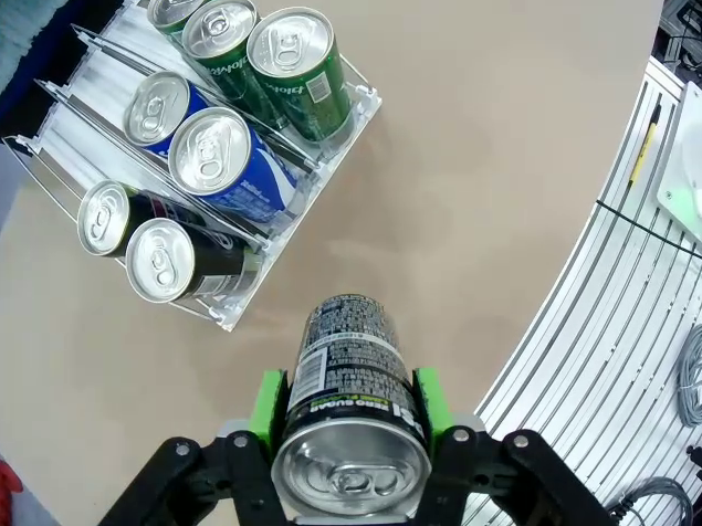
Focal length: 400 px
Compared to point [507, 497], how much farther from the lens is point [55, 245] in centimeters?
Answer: 27.9
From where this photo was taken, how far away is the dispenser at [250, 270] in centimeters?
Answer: 31.9
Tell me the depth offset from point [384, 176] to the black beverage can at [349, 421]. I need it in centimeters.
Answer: -23.8
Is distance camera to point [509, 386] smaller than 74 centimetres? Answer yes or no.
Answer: Yes
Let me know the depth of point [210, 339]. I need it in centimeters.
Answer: 34.9
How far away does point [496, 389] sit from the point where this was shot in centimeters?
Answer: 44.8
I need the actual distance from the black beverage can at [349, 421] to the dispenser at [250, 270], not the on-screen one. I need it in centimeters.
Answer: 23.6
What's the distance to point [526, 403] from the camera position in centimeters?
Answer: 44.4
